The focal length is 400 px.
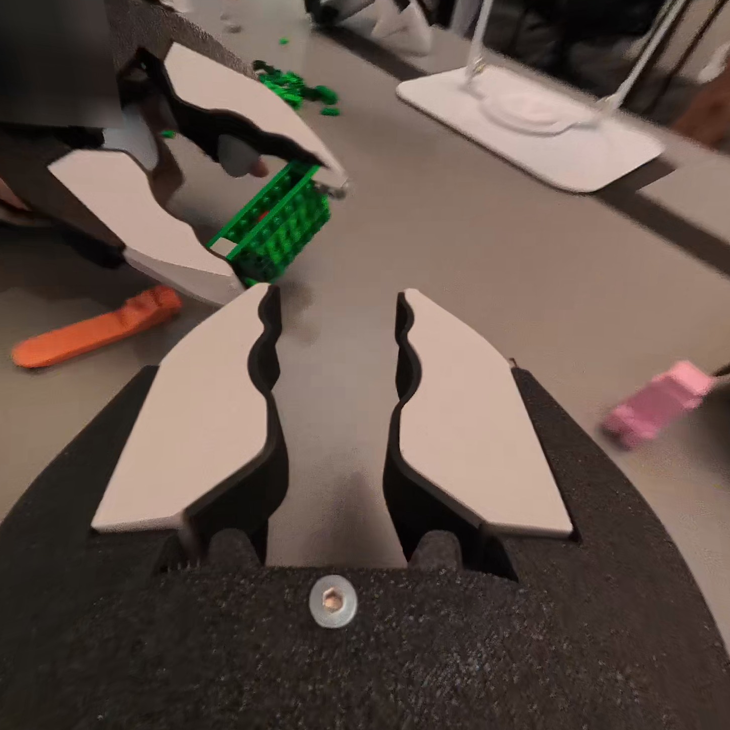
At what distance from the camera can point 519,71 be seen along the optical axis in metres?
0.47

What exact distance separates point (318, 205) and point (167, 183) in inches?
3.73

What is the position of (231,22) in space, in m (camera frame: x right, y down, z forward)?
(-0.167, -0.432, 0.447)

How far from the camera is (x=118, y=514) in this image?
6.3 centimetres

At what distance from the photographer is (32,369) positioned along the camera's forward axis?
0.573 feet

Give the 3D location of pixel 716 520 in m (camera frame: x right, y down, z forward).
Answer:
(0.145, 0.061, 0.188)

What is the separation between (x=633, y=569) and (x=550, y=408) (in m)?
0.03

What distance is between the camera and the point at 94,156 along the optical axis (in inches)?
5.59

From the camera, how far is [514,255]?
0.27m

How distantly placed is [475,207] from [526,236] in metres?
0.04

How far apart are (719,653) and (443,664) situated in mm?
35

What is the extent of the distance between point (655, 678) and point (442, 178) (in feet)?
1.04

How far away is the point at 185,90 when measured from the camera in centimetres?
15.7

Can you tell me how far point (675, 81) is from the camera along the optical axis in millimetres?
2706

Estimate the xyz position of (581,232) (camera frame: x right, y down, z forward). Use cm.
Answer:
(15.5, -10.0, 29.5)

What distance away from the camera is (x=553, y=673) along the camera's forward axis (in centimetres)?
5.0

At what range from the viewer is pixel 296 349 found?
20.3 cm

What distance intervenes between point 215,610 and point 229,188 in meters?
0.28
